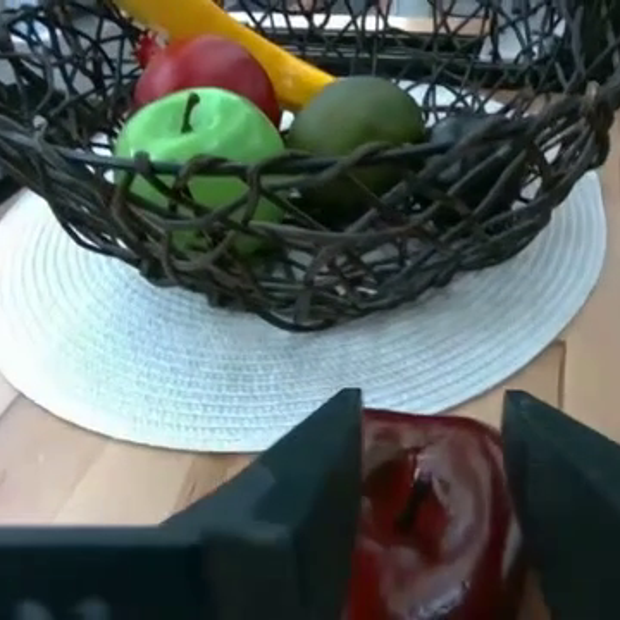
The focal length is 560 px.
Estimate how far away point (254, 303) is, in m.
0.235
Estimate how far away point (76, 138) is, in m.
0.301
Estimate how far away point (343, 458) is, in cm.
7.9
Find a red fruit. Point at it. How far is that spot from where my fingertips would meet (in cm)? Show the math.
Where the fingertips would meet: pixel (435, 412), depth ≈ 11.0 cm
Red fruit: pixel (204, 61), depth ≈ 29.8 cm
Forward = object depth − fingertip depth = 29.8 − 11.0 = 18.8 cm
Right of the fingertips ≈ -10.7 cm
Down from the fingertips ≈ -15.5 cm
Straight-line distance = √(forward² + right² + down²) = √(18.8² + (-10.7)² + (-15.5)²) = 26.6 cm
